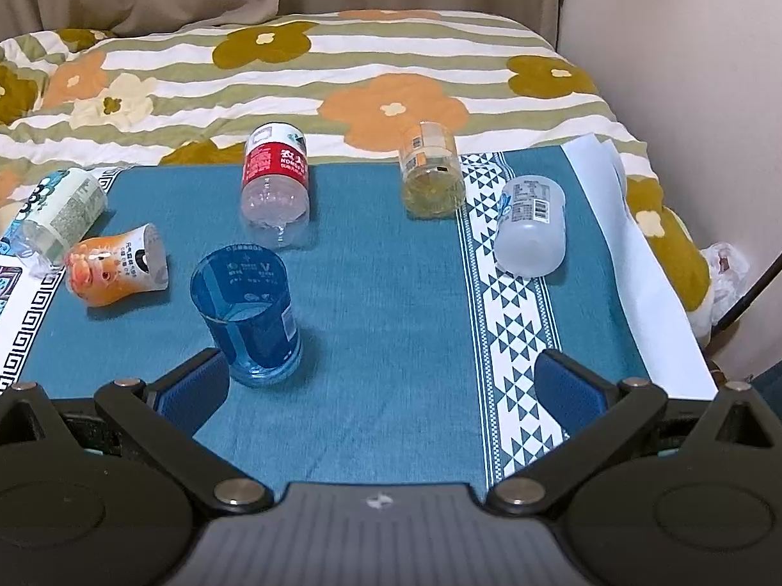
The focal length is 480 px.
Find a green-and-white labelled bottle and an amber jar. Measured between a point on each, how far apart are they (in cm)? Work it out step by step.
Green-and-white labelled bottle: pixel (57, 218), depth ≈ 38.3 cm
Amber jar: pixel (432, 170), depth ≈ 41.0 cm
Difference in the image plane ≈ 35.5 cm
Depth difference = 41.0 − 38.3 = 2.7 cm
Straight-line distance = √(difference in the image plane² + depth difference²) = √(35.5² + 2.7²) = 35.6 cm
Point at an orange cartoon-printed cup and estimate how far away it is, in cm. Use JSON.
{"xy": [118, 266], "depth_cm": 34.8}
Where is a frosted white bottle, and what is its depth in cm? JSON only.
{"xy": [531, 224], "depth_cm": 36.0}
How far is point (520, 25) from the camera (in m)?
1.255
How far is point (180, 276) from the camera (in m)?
0.402
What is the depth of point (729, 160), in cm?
70.8
